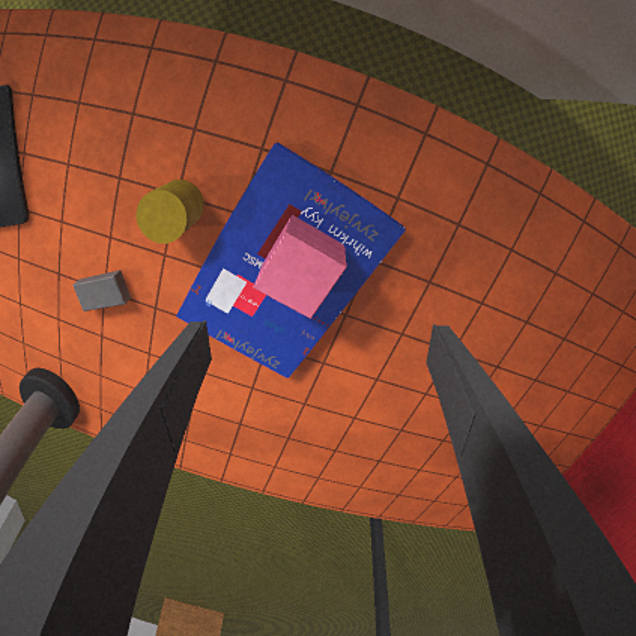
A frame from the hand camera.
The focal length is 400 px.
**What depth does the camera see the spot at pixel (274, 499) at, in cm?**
169.5 centimetres

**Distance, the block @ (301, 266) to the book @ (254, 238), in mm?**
64 millimetres

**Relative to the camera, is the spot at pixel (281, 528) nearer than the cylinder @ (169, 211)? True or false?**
false

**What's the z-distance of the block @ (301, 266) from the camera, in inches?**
10.9 inches

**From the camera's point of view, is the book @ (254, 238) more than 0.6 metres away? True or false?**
false

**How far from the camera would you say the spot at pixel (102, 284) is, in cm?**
34.0 centimetres

